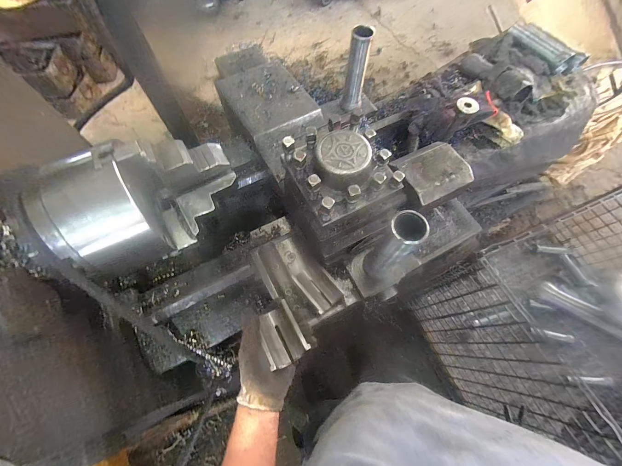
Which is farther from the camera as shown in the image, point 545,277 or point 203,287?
point 545,277

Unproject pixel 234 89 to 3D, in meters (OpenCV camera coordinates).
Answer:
(-0.192, -0.363, 0.664)

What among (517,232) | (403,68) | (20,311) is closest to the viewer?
(20,311)

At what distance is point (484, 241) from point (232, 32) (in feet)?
7.968

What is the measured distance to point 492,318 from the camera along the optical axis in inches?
50.45

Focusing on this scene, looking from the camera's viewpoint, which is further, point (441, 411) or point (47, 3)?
point (47, 3)

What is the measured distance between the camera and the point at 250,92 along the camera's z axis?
659 mm

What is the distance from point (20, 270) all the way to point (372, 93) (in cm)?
208.2

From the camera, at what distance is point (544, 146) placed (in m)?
0.739

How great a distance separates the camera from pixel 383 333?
1303 millimetres

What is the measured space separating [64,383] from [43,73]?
203.0cm

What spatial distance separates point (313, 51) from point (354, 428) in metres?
2.369

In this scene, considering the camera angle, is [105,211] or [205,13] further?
[205,13]

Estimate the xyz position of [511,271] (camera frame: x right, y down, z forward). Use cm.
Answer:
(99.9, 19.4, 131.0)

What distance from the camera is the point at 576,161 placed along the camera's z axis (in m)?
1.097

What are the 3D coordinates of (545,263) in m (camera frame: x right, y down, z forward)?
(1.154, 0.151, 1.295)

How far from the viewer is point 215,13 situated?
208.5 cm

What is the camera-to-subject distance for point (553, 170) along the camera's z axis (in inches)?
44.51

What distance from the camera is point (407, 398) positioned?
1.137 ft

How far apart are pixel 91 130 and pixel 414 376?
2359mm

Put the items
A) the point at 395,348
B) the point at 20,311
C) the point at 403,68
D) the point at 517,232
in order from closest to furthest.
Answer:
1. the point at 20,311
2. the point at 395,348
3. the point at 517,232
4. the point at 403,68

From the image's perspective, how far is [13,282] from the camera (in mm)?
334

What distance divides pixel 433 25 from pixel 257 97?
2.312 meters
